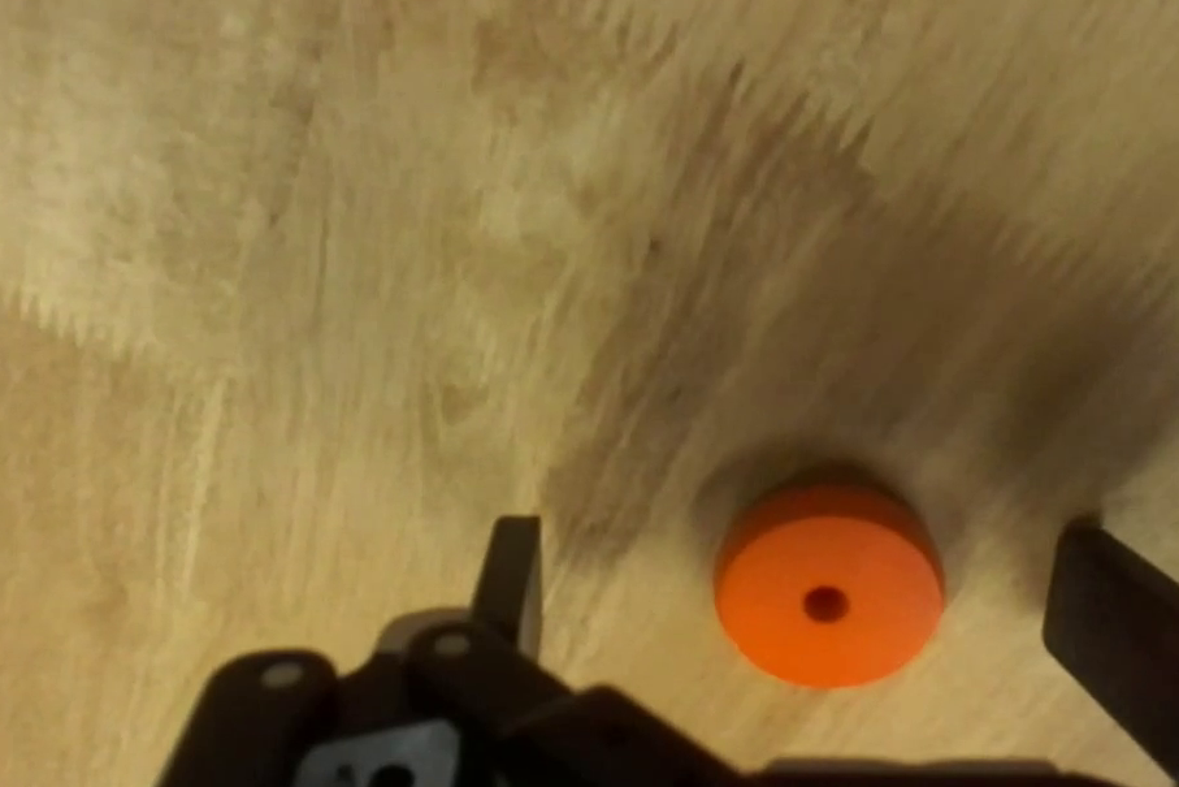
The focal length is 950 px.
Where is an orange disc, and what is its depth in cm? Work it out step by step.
Position in the image: (792, 613)
Opposite edges: (722, 626), (931, 544)
Apparent size = √((931 - 722)² + (626 - 544)²) = 225 px
Physical size ≈ 3.6 cm
Depth = focal length · physical size / apparent size = 950 · 3.6 / 225 = 15.2 cm
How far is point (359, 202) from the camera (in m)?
0.143
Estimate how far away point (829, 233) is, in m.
0.136
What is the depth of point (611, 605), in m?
0.174
